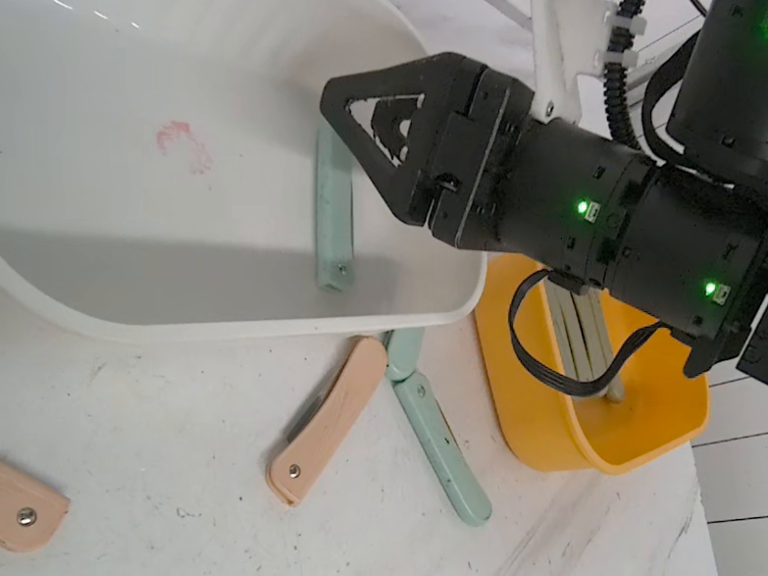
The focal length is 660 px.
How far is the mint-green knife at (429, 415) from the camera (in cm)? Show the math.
Actual size ≈ 11.9 cm
Edges: (395, 330), (473, 526)
Size in the image = √((473 - 395)² + (526 - 330)²) = 211 px
Distance = focal length × actual size / size in the image = 660 × 11.9 / 211 = 37.2 cm
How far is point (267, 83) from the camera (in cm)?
34.4
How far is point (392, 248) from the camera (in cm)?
38.4
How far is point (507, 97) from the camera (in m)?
0.248
